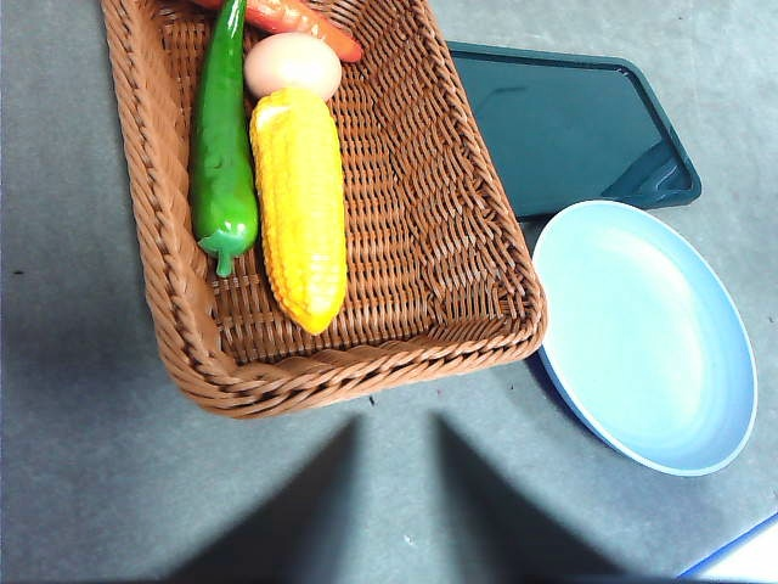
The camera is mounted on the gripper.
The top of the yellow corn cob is 5.8 cm above the table.
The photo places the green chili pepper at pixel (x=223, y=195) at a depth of 27.1 cm.
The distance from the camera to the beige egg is 32.4 cm.
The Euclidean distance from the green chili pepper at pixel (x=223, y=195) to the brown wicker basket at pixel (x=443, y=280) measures 13.8 cm.
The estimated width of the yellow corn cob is 4.2 cm.
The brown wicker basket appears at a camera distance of 33.9 cm.
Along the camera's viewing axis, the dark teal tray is 47.8 cm out.
